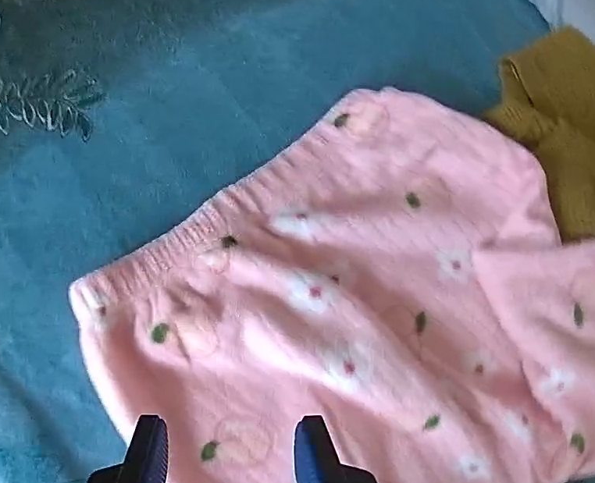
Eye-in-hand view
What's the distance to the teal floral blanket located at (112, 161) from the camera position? 36.4 centimetres
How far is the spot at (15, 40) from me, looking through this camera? 39.4 centimetres
